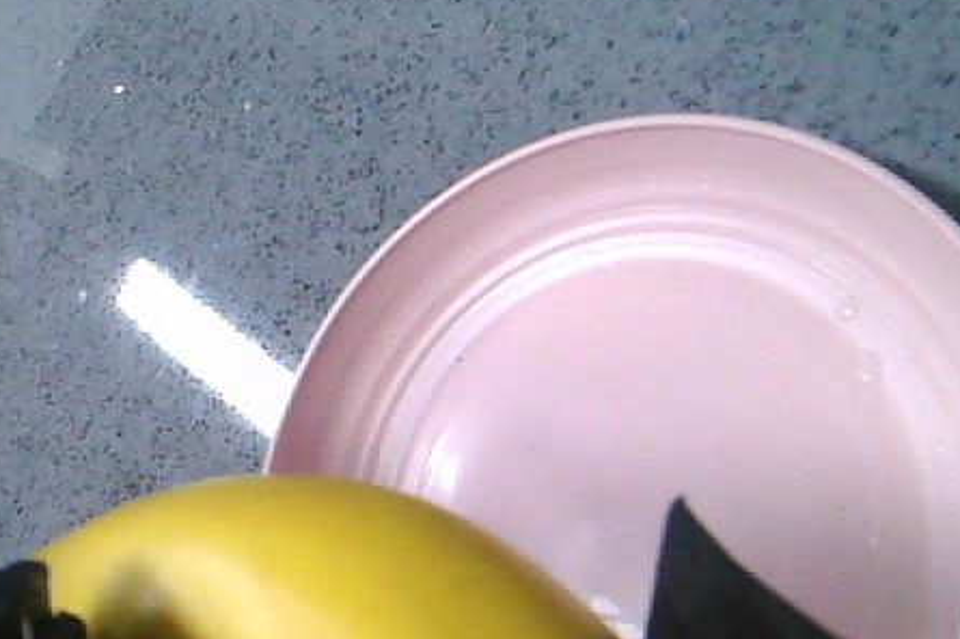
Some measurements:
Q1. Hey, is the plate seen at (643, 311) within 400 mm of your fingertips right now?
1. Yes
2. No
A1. 1. Yes

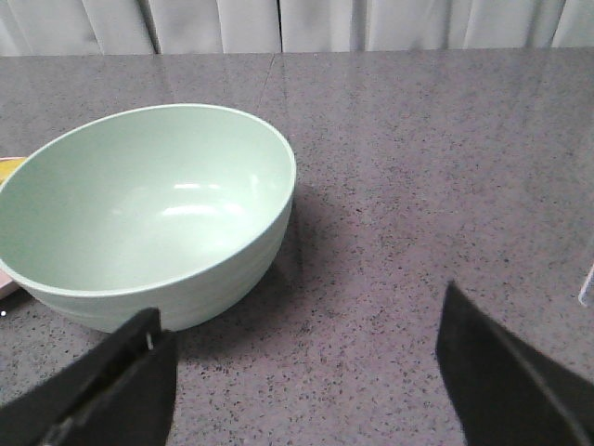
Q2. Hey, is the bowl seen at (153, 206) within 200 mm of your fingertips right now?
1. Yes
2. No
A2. 2. No

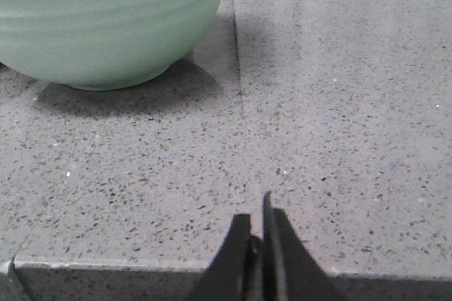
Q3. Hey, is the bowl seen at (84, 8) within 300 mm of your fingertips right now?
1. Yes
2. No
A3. 1. Yes

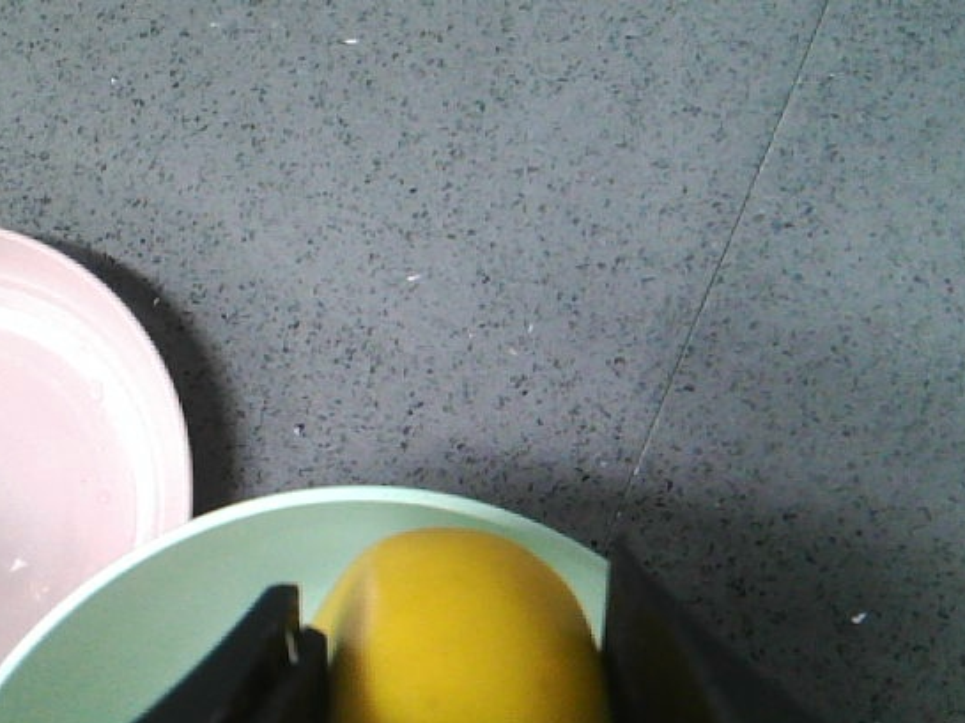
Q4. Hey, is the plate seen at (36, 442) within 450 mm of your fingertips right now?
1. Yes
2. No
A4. 1. Yes

